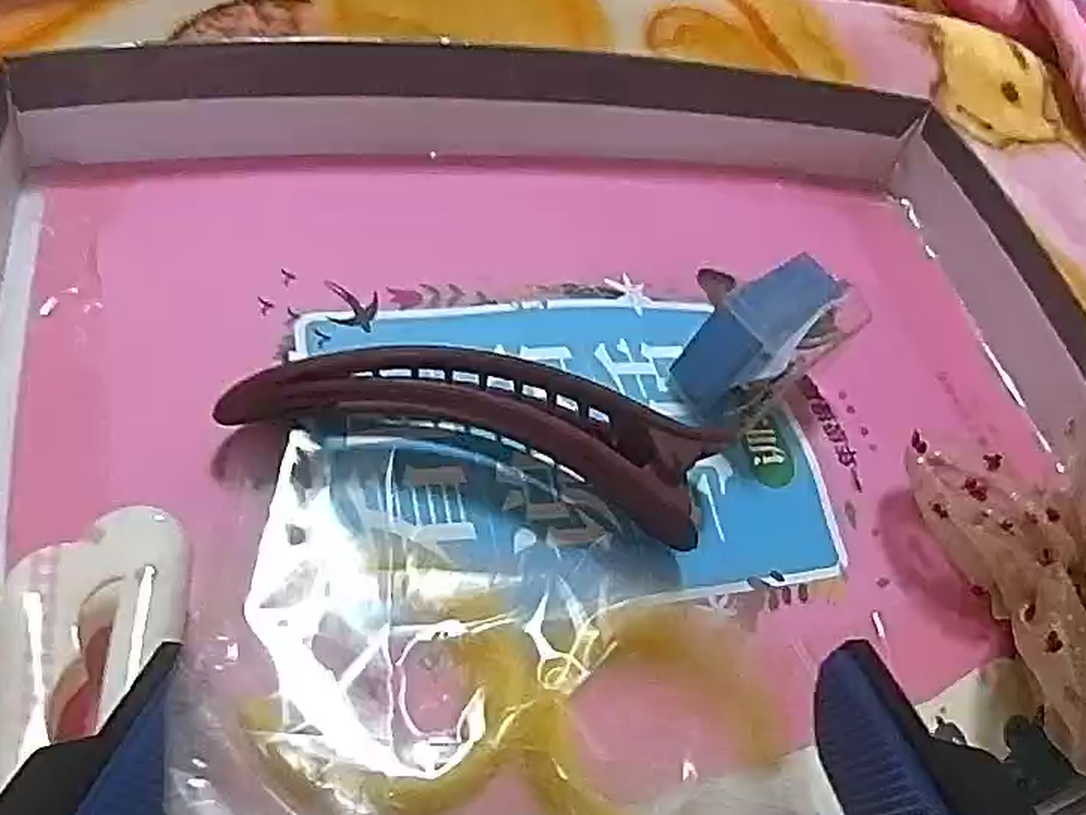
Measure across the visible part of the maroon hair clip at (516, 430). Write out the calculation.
Real size: about 8.6 cm
Edge pixels: (280, 365), (687, 478)
Apparent size = sqrt((687 - 280)^2 + (478 - 365)^2) = 422 px
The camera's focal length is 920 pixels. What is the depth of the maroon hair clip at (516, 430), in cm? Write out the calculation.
Depth = focal length * real size / apparent size = 920 * 8.6 / 422 = 18.7 cm
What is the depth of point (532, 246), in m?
0.253
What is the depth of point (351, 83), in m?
0.243
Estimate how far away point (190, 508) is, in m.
0.184
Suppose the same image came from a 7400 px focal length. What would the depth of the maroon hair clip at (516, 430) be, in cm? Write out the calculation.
Depth = focal length * real size / apparent size = 7400 * 8.6 / 422 = 150.8 cm
